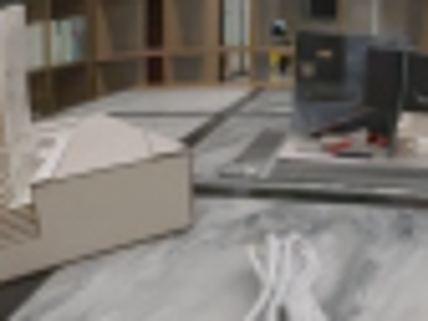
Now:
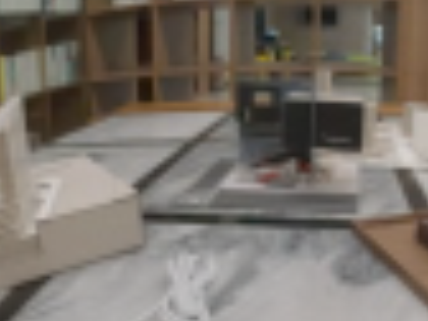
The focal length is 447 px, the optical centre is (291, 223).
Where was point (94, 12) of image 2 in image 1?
out of view
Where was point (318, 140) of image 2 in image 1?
[408, 100]
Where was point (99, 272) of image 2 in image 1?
[128, 265]
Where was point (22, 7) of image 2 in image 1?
out of view
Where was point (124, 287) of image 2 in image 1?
[173, 289]
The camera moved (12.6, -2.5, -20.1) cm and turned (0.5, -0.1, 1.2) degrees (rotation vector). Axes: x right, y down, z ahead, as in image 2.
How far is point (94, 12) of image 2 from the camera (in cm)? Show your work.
Same point in image 1: out of view, so can't triangulate
Estimated depth ≈ 276.7 cm
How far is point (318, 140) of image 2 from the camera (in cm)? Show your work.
Same point in image 1: (408, 100)
Lens distortion: too large to triangulate
Estimated depth ≈ 84.9 cm
